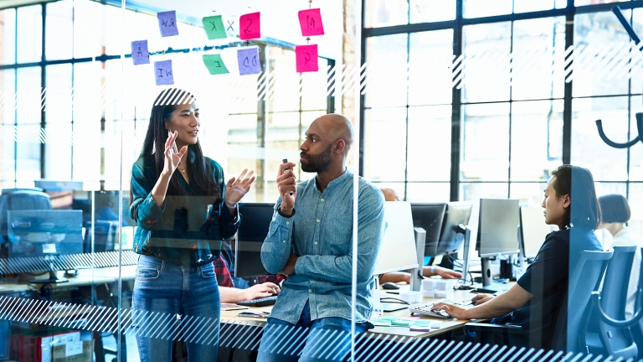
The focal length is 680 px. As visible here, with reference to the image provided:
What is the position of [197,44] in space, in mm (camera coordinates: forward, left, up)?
(3158, 582, 636)

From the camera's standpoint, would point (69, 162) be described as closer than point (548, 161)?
No

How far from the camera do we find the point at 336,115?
8.84 feet

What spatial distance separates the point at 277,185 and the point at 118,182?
1085 mm

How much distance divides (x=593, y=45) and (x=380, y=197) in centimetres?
92

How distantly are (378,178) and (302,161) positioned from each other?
1.09 feet

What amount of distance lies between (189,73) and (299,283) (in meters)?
1.18

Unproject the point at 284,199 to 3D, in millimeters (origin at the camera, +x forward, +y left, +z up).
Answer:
(2736, 151, -73)

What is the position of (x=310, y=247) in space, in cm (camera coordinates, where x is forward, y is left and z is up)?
(263, 4, -26)

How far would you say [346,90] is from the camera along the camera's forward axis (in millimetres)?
2723

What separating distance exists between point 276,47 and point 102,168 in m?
1.29

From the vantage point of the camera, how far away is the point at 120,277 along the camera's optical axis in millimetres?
3457

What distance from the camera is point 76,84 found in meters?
3.75

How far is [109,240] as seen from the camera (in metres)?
3.63

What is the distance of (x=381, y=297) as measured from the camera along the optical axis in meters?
3.34

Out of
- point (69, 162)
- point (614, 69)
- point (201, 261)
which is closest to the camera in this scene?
point (614, 69)

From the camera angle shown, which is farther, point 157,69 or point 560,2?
point 157,69

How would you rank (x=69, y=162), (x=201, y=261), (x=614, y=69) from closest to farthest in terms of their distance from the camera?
(x=614, y=69) → (x=201, y=261) → (x=69, y=162)

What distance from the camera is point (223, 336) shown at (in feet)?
9.94

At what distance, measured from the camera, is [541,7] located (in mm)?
2309

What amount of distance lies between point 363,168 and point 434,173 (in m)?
0.28

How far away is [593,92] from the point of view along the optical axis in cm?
226

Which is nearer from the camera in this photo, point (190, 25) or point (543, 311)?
point (543, 311)
